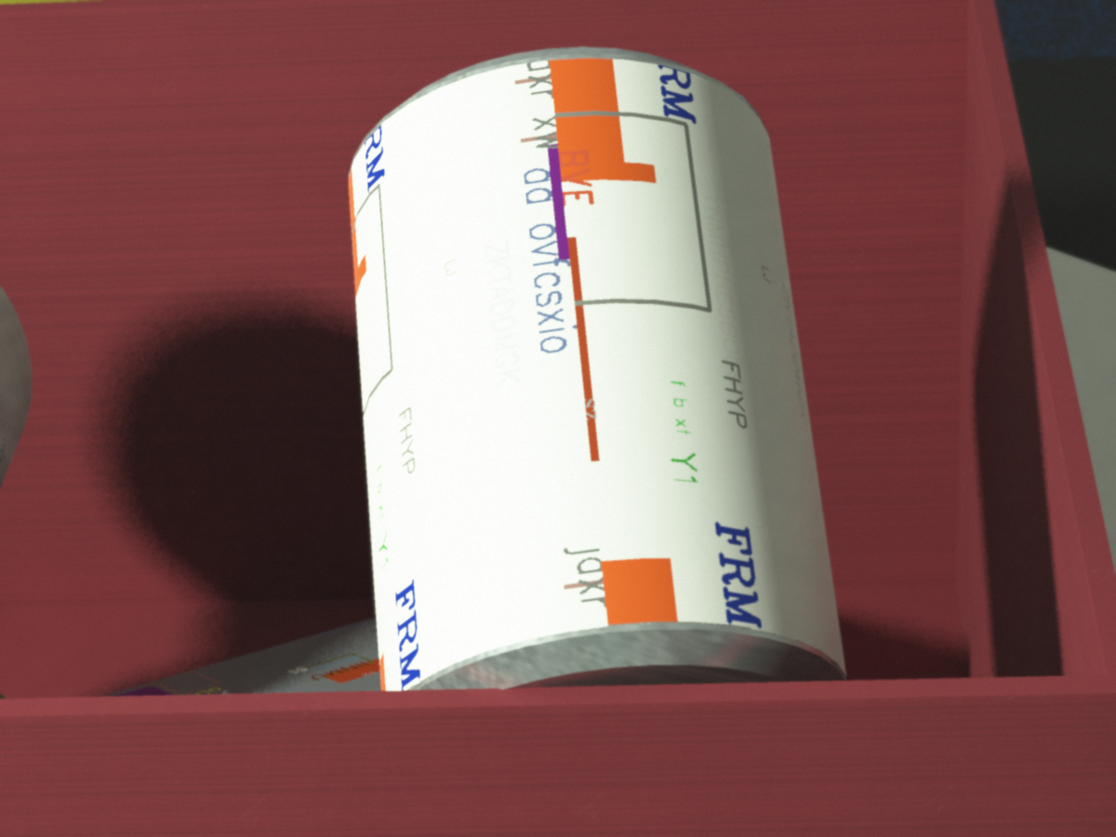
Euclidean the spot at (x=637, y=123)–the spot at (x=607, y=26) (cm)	18.5
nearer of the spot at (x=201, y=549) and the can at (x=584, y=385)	can at (x=584, y=385)
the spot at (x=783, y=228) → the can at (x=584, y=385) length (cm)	23.8
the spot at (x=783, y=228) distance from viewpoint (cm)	66.8
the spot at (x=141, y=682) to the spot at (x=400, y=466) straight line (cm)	27.4
